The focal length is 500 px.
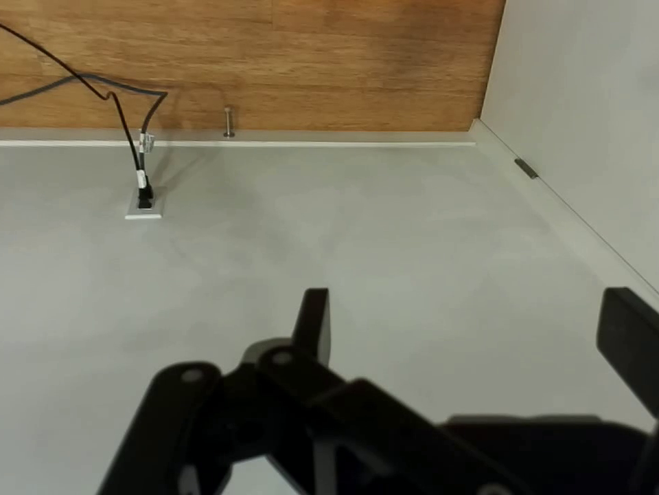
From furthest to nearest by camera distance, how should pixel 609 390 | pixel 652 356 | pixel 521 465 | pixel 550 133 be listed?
pixel 550 133, pixel 609 390, pixel 652 356, pixel 521 465

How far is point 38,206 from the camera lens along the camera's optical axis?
1.055m

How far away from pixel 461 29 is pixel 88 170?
981 mm

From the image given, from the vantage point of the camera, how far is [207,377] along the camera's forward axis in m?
0.109

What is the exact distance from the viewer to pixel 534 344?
0.767 metres

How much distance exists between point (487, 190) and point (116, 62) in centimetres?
93.5

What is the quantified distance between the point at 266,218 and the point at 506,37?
2.512 feet

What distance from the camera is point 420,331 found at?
2.574 feet

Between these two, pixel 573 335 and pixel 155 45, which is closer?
pixel 573 335

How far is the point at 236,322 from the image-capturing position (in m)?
0.805

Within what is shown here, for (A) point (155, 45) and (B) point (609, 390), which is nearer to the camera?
(B) point (609, 390)

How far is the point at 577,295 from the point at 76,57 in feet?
3.991

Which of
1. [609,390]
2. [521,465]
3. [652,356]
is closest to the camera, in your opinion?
[521,465]

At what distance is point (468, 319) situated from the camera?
2.652ft

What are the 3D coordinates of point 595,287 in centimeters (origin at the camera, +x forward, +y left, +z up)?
(88.0, -48.2, -7.2)

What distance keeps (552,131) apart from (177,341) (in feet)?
2.800

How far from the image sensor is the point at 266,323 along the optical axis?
0.805m

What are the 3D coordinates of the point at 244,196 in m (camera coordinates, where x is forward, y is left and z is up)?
(1.109, 0.182, 0.109)

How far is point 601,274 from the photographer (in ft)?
2.932

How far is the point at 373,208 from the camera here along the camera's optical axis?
1.079m

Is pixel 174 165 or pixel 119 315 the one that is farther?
pixel 174 165

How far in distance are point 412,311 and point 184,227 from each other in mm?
480

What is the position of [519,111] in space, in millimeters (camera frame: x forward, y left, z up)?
(1189, -459, 330)
